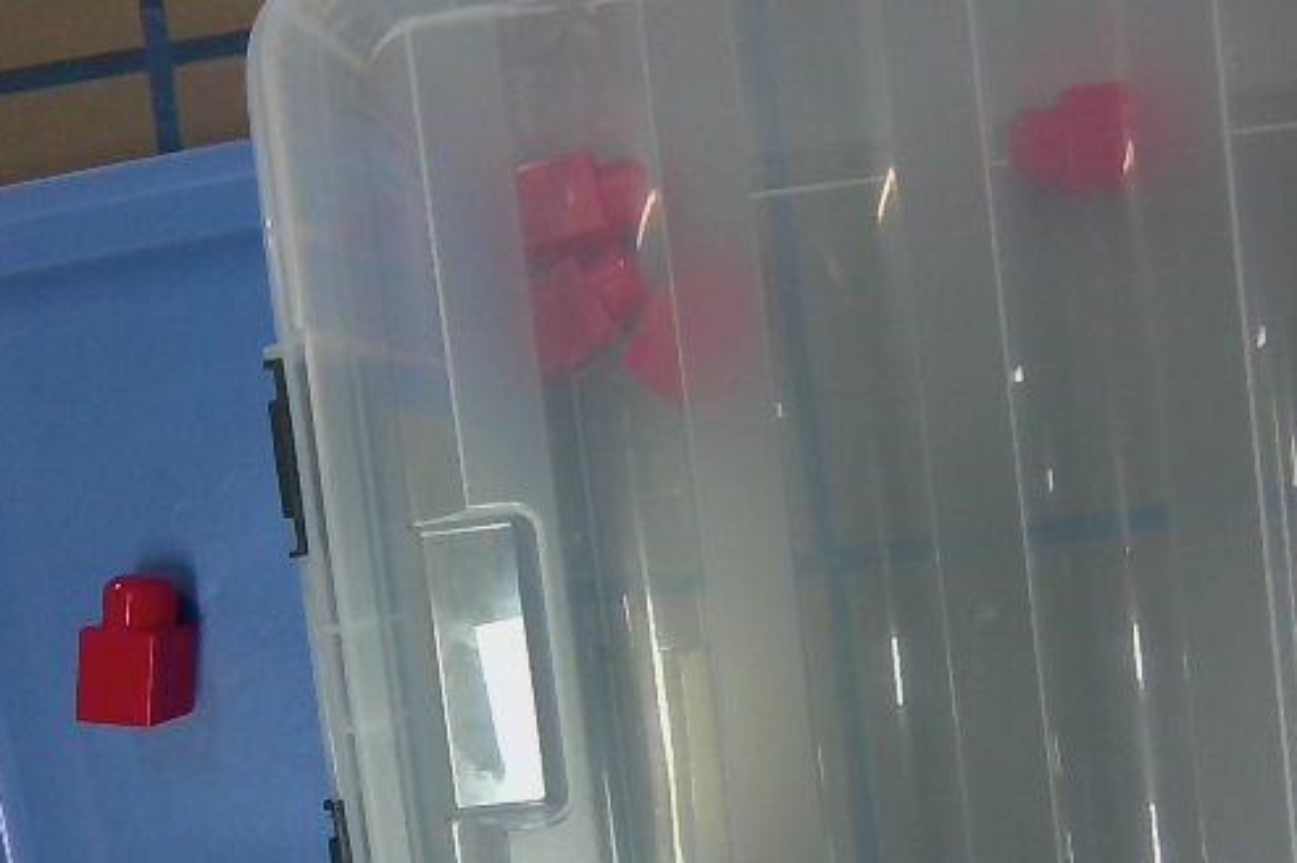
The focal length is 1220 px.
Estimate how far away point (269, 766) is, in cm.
50.1
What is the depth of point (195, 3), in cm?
48.4
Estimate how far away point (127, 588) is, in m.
0.48
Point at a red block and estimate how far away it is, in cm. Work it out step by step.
Pixel: (132, 656)
Endpoints: (135, 574), (135, 727)
Apparent size = 727 - 574 = 153 px
True size ≈ 6.0 cm
Distance from the camera = focal length · true size / apparent size = 1220 · 6.0 / 153 = 47.8 cm
